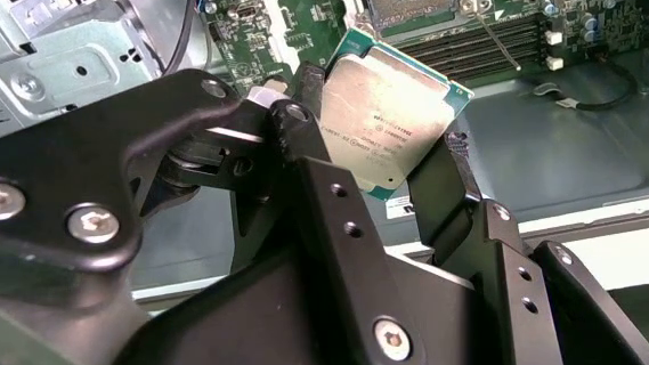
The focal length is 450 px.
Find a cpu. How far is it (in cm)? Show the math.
Position in the image: (387, 128)
Edges: (324, 84), (430, 148)
Span in the image = sqrt((430 - 324)**2 + (148 - 84)**2) = 124 px
Actual span ~ 4.2 cm
Depth = focal length * actual span / span in the image = 450 * 4.2 / 124 = 15.2 cm
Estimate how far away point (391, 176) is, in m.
0.158
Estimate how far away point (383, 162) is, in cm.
15.4
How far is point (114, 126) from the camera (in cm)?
8.1
